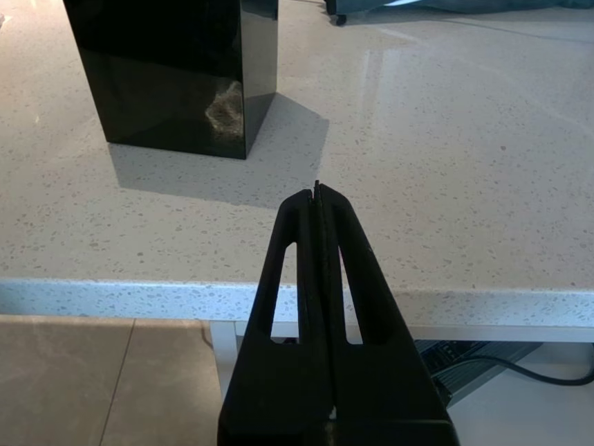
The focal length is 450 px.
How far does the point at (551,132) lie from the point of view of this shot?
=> The camera is 40.7 centimeters from the point at (551,132).
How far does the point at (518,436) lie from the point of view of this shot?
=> The camera is 104.1 centimeters from the point at (518,436).
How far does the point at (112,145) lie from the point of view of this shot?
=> The camera is 36.8 centimeters from the point at (112,145).
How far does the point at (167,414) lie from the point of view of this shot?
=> The camera is 103.9 centimeters from the point at (167,414).
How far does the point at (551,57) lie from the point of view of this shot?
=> The camera is 53.3 centimeters from the point at (551,57).
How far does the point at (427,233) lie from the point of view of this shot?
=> The camera is 30.5 centimeters from the point at (427,233).
